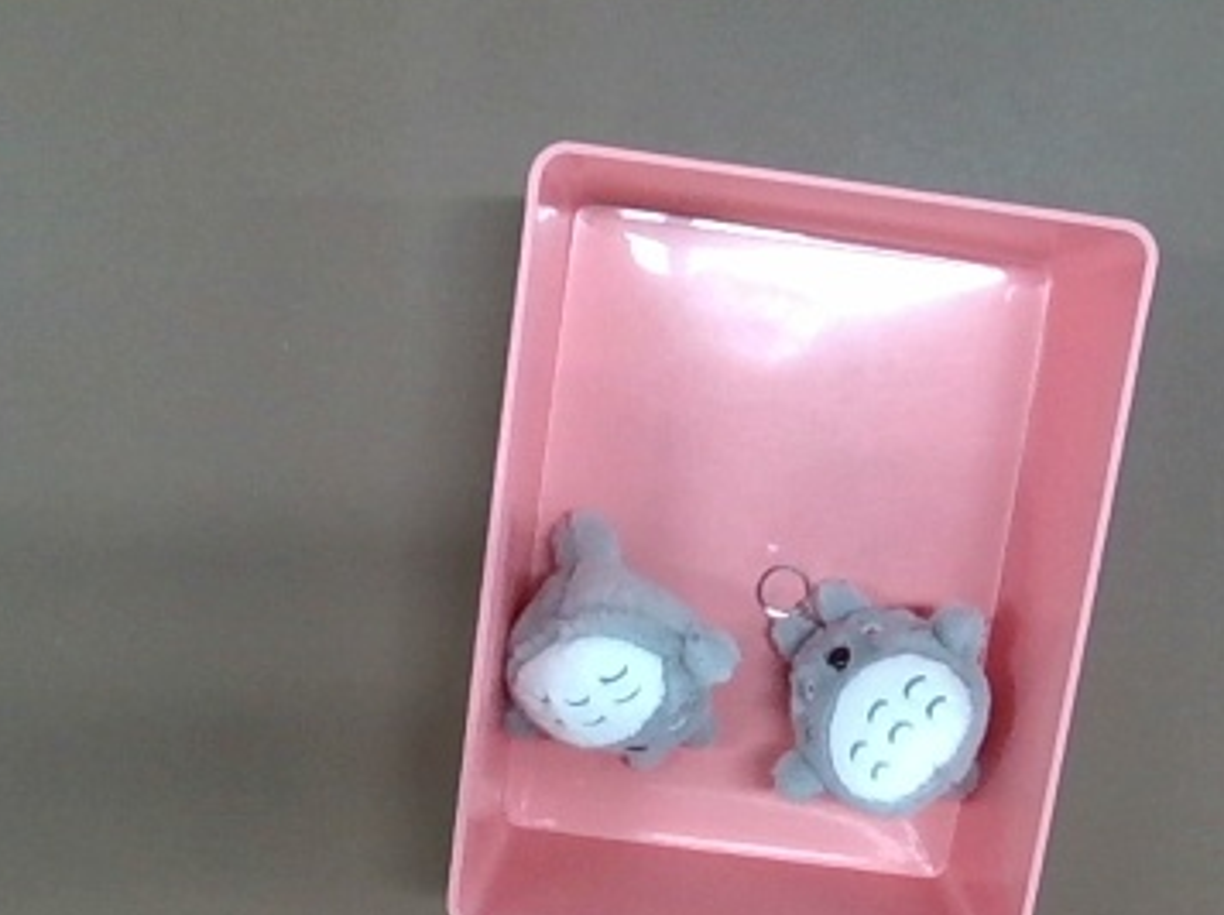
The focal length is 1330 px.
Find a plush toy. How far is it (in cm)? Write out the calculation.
Position in the image: (615, 669)
Edge pixels: (527, 613), (722, 681)
Size in pixels = √((722 - 527)² + (681 - 613)²) = 207 px
Actual size ≈ 8.8 cm
Distance = focal length × actual size / size in pixels = 1330 × 8.8 / 207 = 56.5 cm
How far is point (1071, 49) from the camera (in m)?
0.581
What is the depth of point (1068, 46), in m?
0.581
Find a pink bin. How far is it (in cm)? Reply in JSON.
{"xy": [831, 378], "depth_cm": 60.9}
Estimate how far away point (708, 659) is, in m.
0.560
